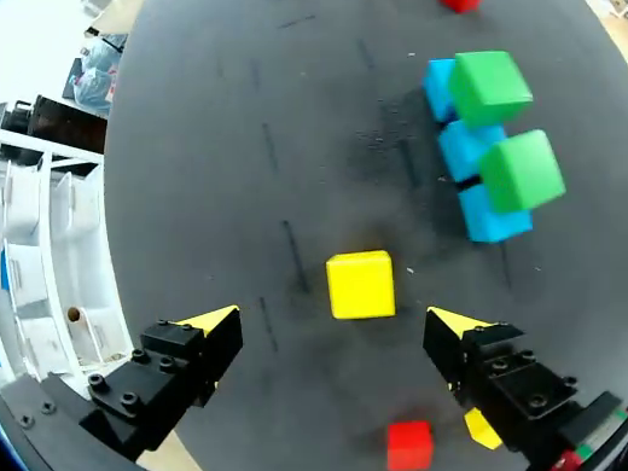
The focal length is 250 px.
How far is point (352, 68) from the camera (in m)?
0.157
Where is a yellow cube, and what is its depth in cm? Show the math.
Pixel: (359, 283)
Edge pixels: (328, 288), (394, 282)
Apparent size = √((394 - 328)² + (288 - 282)²) = 66 px
True size ≈ 3.3 cm
Distance from the camera = focal length × true size / apparent size = 250 × 3.3 / 66 = 12.5 cm
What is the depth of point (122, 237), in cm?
19.0
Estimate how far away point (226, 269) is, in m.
0.167
